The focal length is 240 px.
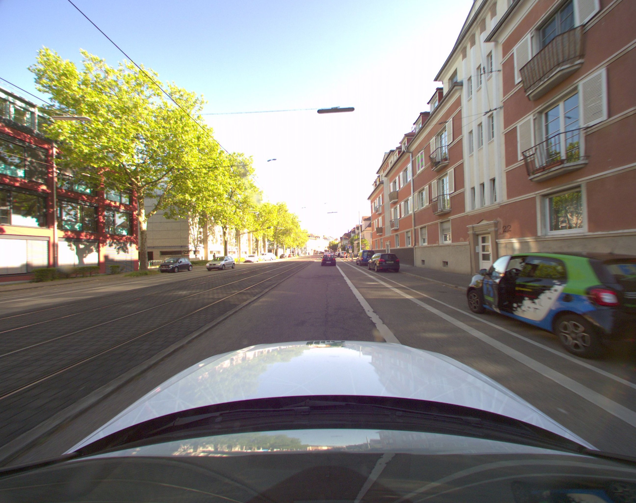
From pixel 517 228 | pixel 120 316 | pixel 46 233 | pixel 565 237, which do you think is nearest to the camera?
pixel 120 316

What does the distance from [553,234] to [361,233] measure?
61.5 m

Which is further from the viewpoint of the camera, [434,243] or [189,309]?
[434,243]

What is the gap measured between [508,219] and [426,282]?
4483 millimetres

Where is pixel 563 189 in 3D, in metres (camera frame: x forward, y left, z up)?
(8.23, -8.32, 2.06)

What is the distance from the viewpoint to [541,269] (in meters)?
4.34

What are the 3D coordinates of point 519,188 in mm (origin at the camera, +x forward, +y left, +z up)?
(9964, -8240, 2524)

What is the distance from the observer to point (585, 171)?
7.41 meters

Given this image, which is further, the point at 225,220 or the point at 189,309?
the point at 225,220

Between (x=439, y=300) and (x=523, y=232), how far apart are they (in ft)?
18.6

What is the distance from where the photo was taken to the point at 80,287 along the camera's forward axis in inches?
523

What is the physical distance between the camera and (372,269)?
2164cm

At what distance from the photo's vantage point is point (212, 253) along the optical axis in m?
42.9

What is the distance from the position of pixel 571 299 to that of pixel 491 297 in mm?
1611

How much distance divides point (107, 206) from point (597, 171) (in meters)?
32.3

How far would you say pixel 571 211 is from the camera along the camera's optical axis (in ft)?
27.8

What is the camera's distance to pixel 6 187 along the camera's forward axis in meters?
15.3

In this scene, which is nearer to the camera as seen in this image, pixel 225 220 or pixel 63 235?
pixel 63 235

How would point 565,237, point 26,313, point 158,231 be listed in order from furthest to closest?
point 158,231, point 565,237, point 26,313

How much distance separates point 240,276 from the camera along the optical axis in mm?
15200

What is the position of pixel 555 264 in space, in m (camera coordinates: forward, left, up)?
(4.16, -4.08, -0.26)

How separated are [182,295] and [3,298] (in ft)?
29.5

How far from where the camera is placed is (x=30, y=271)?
15314 mm
